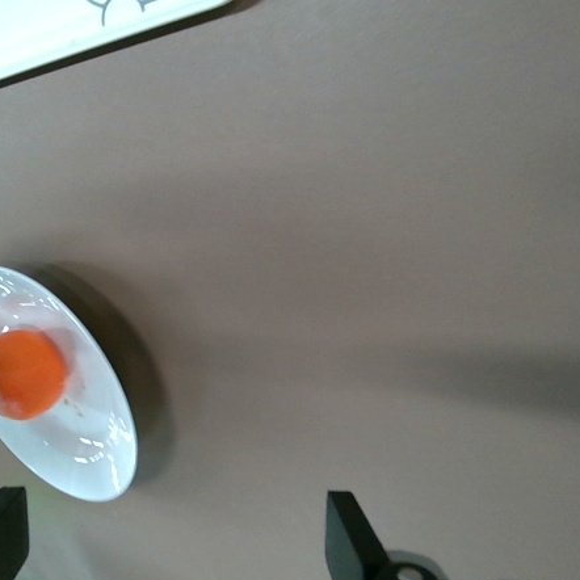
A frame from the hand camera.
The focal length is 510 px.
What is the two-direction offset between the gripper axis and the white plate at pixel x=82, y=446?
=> left 10.6 centimetres and down 9.0 centimetres
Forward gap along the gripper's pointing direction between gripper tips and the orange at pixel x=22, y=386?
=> around 23.0 centimetres
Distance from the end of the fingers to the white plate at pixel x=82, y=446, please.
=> around 31.6 centimetres
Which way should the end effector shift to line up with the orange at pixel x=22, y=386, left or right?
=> left
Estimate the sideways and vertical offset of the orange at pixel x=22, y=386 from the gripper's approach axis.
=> left 13.6 centimetres and down 2.0 centimetres
